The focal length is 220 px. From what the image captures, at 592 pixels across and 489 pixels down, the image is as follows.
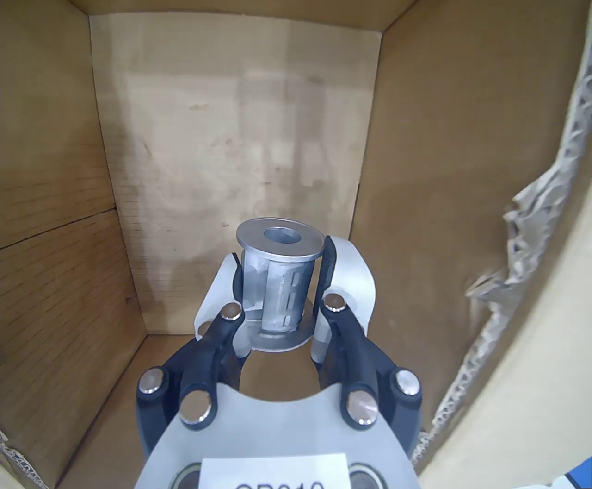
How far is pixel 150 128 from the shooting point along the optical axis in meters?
0.173

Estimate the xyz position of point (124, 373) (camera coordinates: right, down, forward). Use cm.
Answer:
(-15.3, 12.1, 20.6)

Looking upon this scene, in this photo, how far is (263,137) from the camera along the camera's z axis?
185 millimetres

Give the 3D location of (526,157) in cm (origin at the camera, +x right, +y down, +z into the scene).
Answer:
(8.8, -3.2, 7.5)

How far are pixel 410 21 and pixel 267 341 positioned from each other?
0.210 meters

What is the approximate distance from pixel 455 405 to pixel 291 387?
135mm

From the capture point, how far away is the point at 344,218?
21.8cm

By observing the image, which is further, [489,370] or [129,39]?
[129,39]

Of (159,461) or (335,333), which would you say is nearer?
(159,461)

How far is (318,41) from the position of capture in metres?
0.161

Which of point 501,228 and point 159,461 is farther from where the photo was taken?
point 501,228

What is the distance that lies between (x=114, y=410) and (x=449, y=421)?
0.781 feet

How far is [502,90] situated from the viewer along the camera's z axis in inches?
3.19

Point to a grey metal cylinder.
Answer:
(280, 241)

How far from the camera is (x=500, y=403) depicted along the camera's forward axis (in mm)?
96

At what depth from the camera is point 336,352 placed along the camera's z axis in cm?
7.6

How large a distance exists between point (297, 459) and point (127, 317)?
224 mm

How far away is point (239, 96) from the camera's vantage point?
17.1 cm
